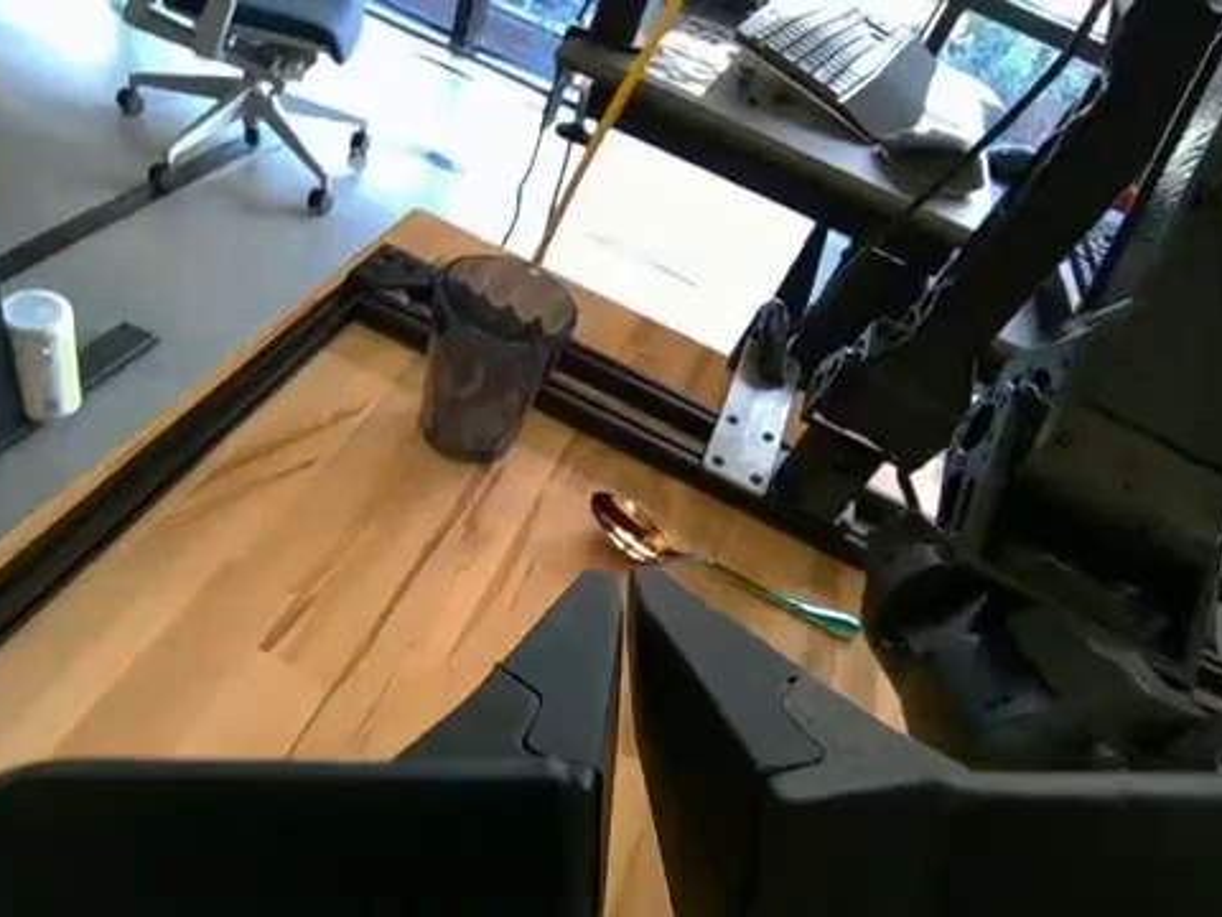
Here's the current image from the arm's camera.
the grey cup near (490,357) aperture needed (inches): 3.1
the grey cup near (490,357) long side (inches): 5.2
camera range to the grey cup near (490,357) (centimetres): 49.8
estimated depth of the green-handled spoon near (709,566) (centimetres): 55.0
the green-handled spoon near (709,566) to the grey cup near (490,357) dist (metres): 0.201
